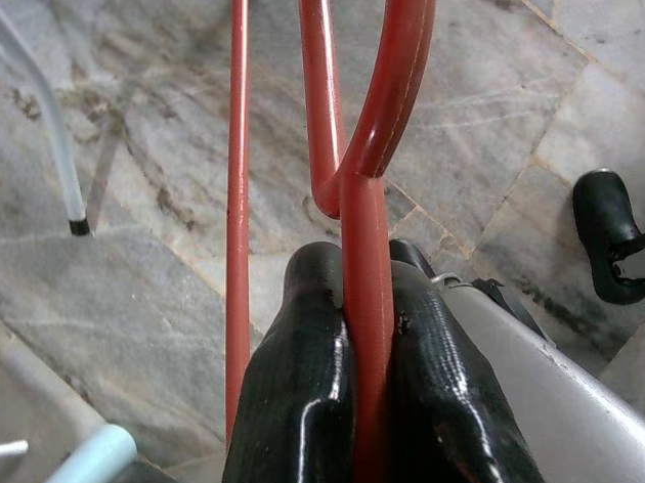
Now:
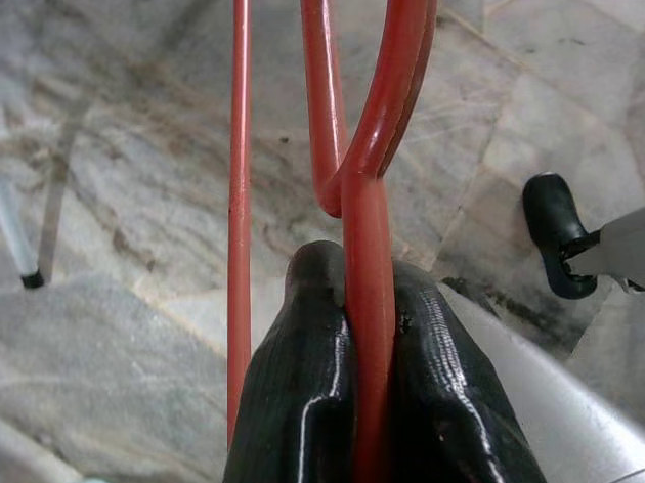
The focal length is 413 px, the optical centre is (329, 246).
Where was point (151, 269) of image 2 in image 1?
[190, 229]
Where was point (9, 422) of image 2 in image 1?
[45, 360]
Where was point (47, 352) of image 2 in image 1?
[85, 298]
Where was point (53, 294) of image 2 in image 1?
[97, 242]
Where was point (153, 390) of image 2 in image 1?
[179, 347]
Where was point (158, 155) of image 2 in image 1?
[209, 117]
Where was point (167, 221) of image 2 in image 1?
[210, 183]
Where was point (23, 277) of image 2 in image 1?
[71, 223]
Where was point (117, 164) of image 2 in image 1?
[169, 123]
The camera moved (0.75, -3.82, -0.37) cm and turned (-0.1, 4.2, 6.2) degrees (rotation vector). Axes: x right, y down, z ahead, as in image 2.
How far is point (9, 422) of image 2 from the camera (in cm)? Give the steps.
Same point in image 1: (45, 360)
Lens distortion: small
With the camera's turn undone = (45, 360) rotated by (0.1, -4.2, -6.2) degrees = (13, 399)
Parallax in y = 399 − 422 = -23 px
Pixels from centre = 399 − 246 = 153 px
Depth = (focal length × move down − pixels from centre × move ahead) / parallax = (413 × (-3.82) − 153 × (-0.37)) / (-23) = (-1577.66 − (-56.61)) / (-23) = -1521.05 / (-23) = 66.1 cm
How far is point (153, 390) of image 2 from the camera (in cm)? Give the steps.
Same point in image 1: (179, 347)
Lens distortion: small
With the camera's turn undone = (179, 347) rotated by (0.1, -4.2, -6.2) degrees = (156, 367)
Parallax in y = 367 − 390 = -23 px
Pixels from centre = 367 − 246 = 121 px
Depth = (focal length × move down − pixels from centre × move ahead) / parallax = (413 × (-3.82) − 121 × (-0.37)) / (-23) = (-1577.66 − (-44.77)) / (-23) = -1532.89 / (-23) = 66.6 cm
